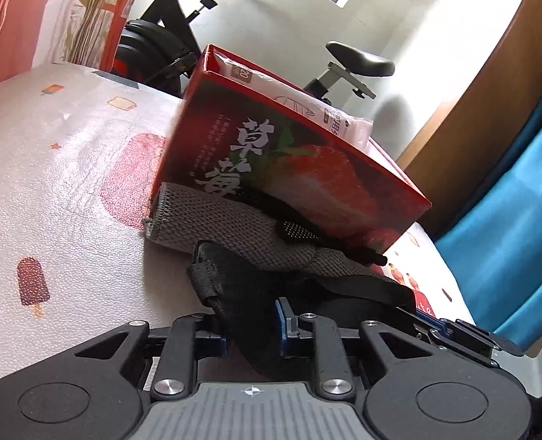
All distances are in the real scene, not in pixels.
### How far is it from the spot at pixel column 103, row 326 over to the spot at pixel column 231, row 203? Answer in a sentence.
My estimate is 13.7 cm.

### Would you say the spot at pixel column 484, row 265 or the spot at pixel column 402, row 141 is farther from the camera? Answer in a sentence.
It would be the spot at pixel column 402, row 141.

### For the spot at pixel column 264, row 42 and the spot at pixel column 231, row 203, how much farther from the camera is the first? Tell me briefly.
Roughly 76.5 cm farther from the camera.

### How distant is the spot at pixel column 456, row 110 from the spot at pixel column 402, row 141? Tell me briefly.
Around 21.4 cm, point to point.

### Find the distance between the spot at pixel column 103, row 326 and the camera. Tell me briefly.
14.2 cm.

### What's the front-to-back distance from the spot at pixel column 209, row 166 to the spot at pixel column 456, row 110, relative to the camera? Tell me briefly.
About 38.5 cm.

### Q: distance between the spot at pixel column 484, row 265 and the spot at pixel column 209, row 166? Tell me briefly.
About 64.0 cm, straight-line.

